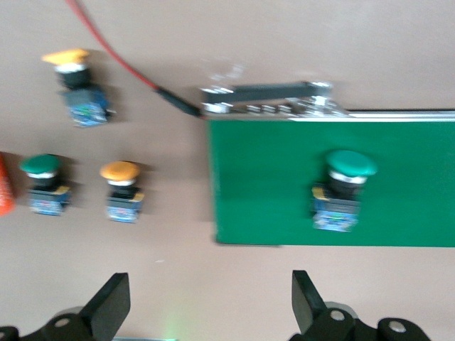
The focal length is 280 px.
1. From the wrist camera, does the green button at pixel (45, 163) show up left or right of the gripper?
left
2. how much further does the gripper need to advance to be level with the orange cylinder
about 208 mm
3. For the TCP to reach the green-capped button at pixel (351, 163), what translation is needed in the TCP frame?
124 mm right, then 63 mm up, then 100 mm forward
4. gripper has to go left to reach the orange cylinder?
yes
